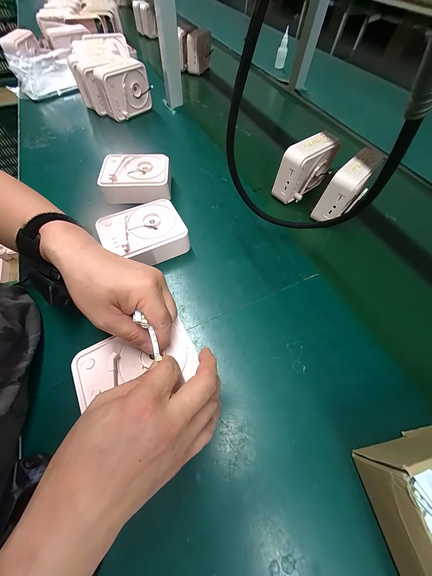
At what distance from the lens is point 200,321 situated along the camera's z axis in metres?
0.291

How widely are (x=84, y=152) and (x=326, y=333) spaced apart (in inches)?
24.66

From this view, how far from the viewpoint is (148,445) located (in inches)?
5.29

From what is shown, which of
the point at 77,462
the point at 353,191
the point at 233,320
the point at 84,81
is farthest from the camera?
the point at 84,81

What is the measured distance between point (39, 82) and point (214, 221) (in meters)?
0.728

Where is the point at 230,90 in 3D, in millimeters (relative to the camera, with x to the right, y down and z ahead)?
(49, -682, 703)

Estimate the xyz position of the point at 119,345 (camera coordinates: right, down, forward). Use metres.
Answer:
(-0.111, 0.066, 0.233)

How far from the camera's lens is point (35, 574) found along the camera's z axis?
0.108 metres

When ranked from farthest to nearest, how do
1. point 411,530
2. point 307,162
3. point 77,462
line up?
point 307,162, point 411,530, point 77,462

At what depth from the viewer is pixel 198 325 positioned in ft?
0.945

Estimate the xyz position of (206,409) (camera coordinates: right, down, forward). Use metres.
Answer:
(-0.008, 0.107, 0.178)

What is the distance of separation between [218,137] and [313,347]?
1.826 feet

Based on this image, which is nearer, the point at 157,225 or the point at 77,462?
the point at 77,462

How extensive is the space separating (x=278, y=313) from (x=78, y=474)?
0.259 metres

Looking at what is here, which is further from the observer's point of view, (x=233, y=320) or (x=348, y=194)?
(x=348, y=194)

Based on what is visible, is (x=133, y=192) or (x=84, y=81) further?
(x=84, y=81)

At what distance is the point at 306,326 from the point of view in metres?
0.291

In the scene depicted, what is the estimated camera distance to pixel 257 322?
292 millimetres

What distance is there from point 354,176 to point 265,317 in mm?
270

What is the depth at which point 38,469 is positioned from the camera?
159mm

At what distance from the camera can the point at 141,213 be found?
1.090ft

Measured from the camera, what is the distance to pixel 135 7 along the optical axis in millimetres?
917

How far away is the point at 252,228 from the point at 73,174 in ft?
1.369
